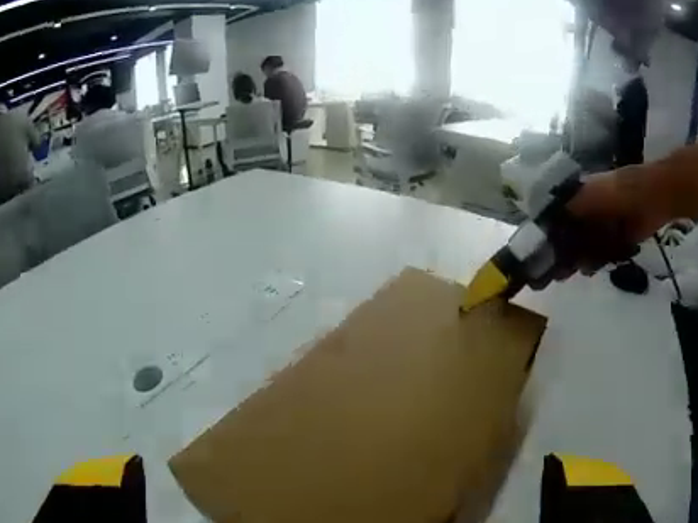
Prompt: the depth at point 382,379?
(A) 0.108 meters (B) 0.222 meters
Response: B

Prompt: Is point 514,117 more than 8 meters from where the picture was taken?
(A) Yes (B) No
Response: B

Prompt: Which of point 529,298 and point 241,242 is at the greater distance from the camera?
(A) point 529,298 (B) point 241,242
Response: B

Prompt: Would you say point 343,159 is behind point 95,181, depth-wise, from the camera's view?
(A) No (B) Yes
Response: B

